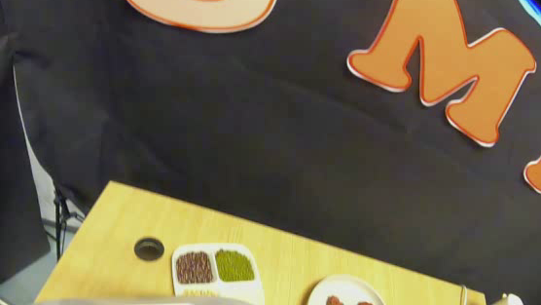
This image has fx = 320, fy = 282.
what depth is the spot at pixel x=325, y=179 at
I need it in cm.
66.3
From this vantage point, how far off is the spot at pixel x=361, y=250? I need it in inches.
29.7
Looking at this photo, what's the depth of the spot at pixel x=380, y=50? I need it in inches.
19.3
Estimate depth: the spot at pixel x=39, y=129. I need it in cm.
73.0
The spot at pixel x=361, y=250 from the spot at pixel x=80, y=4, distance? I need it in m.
0.920
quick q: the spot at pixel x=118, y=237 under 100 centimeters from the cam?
yes
